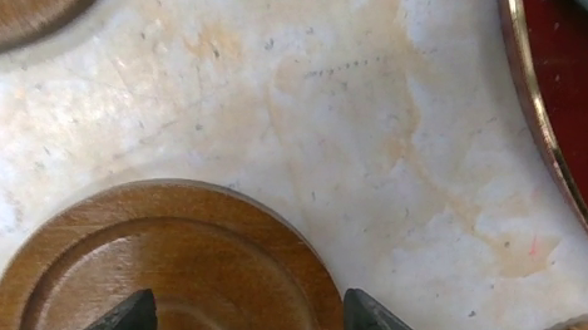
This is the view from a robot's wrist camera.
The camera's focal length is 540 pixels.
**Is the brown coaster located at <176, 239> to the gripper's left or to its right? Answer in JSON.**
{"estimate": "left"}

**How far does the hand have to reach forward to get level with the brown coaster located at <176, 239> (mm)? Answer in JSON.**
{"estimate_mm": 17}

